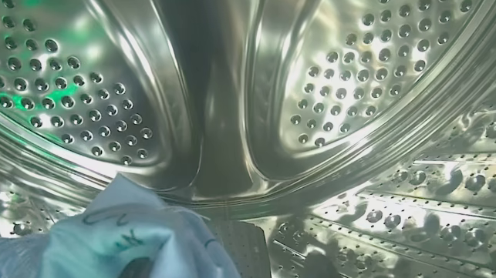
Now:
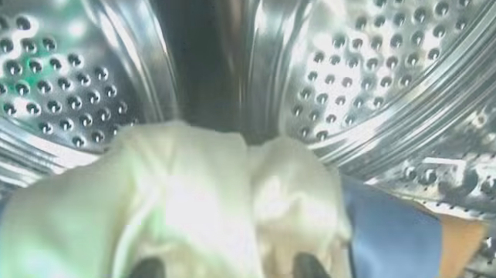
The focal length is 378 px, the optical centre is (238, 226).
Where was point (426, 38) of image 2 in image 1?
[412, 51]
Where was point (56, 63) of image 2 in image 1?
[79, 80]
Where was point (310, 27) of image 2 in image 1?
[306, 44]
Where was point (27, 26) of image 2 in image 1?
[54, 48]
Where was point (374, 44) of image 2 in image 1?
[364, 58]
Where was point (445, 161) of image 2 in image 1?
[433, 162]
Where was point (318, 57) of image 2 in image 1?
[314, 71]
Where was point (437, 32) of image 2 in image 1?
[422, 46]
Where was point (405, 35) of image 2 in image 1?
[392, 49]
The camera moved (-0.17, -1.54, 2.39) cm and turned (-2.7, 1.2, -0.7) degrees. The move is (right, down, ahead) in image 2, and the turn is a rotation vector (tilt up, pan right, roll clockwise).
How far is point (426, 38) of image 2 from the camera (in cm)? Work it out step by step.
Same point in image 1: (412, 51)
Lens distortion: too large to triangulate
Estimated depth ~ 27.2 cm
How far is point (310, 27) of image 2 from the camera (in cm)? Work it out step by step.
Same point in image 1: (306, 44)
Lens distortion: small
Corrected for the turn = (306, 44) rotated by (2.7, -1.2, 0.7) degrees = (302, 23)
Shift in x = 302 - 310 = -8 px, too small to triangulate
Estimated depth ~ 25.8 cm
